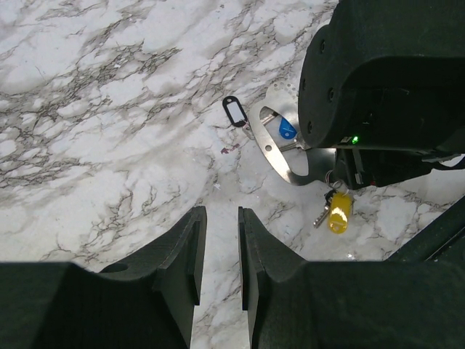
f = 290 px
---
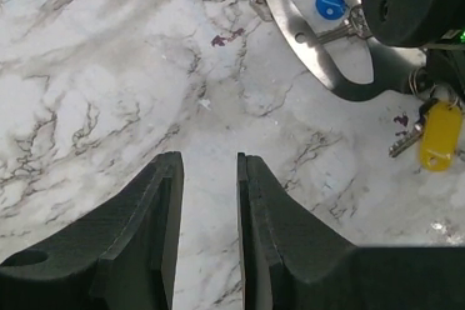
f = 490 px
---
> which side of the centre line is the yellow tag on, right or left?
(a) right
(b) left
a
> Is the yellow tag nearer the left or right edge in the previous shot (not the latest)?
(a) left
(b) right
b
